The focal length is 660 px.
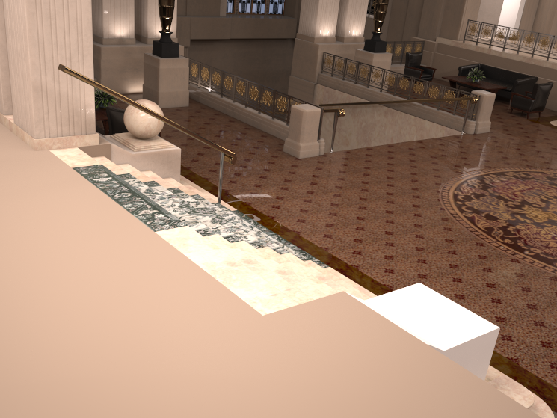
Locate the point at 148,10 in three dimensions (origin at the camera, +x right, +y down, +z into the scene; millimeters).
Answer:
(-2766, -4190, 14541)

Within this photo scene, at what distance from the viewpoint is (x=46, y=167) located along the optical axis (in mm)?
6851

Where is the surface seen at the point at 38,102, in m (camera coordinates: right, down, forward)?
(-2.56, -1.12, 7.19)

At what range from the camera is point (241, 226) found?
723cm

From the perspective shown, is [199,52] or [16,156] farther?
[199,52]

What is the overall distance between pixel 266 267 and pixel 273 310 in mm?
971

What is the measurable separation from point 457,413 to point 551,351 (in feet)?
9.99

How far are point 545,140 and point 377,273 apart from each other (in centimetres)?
842

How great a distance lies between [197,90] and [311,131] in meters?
4.09

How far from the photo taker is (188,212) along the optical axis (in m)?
6.79

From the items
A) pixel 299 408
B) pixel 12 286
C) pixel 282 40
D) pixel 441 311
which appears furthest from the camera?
pixel 282 40

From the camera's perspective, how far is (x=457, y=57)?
64.4 ft

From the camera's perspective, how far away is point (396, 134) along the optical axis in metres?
15.7

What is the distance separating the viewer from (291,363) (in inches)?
157

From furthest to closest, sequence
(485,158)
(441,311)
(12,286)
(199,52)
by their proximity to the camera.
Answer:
(199,52) > (485,158) > (441,311) > (12,286)

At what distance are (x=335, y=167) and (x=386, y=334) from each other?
6.82m

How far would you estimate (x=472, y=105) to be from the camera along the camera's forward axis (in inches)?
556

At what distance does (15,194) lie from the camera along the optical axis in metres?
6.09

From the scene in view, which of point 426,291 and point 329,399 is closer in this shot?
point 329,399

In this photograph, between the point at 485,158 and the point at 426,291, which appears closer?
the point at 426,291

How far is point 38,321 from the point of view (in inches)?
164

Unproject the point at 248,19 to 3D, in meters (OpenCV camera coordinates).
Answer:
(-1.05, -6.54, 23.85)

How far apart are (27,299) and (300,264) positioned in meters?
2.85
